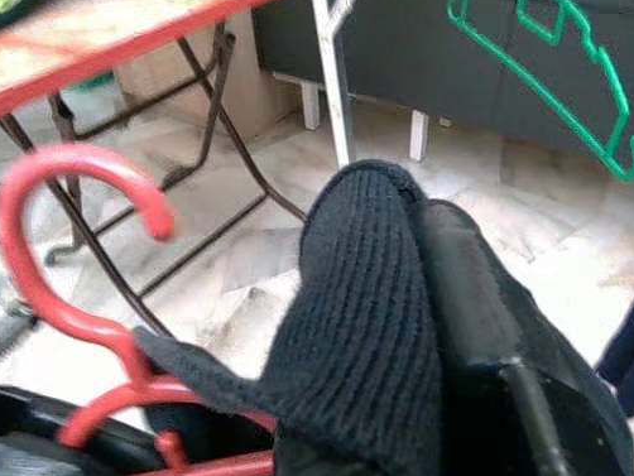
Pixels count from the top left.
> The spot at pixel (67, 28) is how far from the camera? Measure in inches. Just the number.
22.3
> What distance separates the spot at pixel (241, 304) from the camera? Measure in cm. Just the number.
116.2
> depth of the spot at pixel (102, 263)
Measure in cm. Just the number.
100.8
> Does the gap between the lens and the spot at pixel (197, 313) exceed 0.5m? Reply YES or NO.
YES.
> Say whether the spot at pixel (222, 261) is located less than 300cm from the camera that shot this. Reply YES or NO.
YES.
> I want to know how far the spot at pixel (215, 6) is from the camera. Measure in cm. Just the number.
60.3
